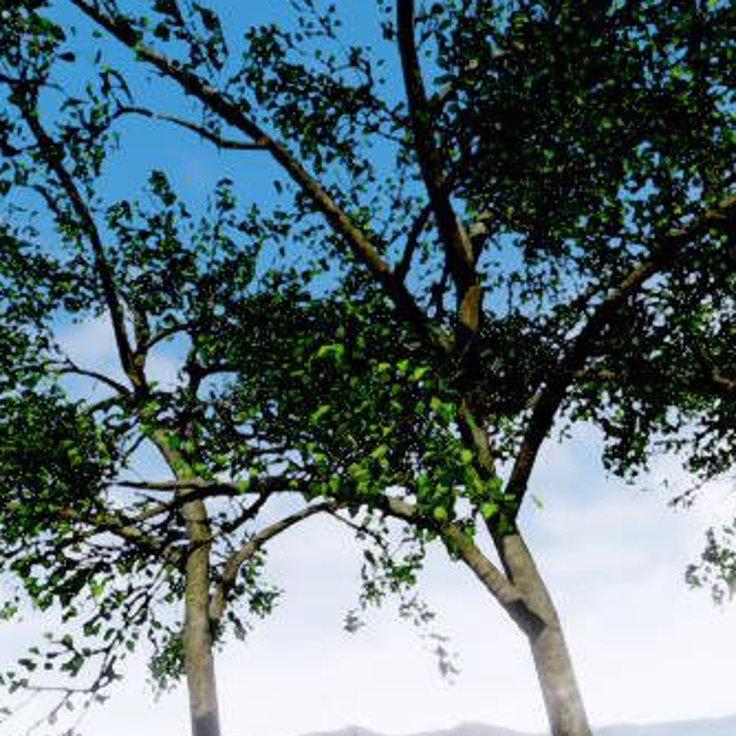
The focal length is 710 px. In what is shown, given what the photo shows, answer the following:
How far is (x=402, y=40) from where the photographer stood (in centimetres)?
1281

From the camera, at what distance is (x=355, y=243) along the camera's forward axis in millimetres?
14081

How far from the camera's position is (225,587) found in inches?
968

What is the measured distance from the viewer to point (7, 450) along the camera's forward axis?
46.9 feet

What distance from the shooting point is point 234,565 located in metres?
25.2

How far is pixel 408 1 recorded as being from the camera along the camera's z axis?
41.0 feet

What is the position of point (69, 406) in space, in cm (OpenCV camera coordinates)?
(-786, 121, 1927)

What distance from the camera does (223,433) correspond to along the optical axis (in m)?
9.31

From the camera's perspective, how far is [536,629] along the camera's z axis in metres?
11.2

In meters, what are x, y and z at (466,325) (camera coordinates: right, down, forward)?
(1.96, -0.73, 13.98)

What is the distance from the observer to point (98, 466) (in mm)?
15419

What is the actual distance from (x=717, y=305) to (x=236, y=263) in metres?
20.9

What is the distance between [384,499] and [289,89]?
34.2 feet

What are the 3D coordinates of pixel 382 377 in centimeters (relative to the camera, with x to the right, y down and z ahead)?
(14, 13, 595)
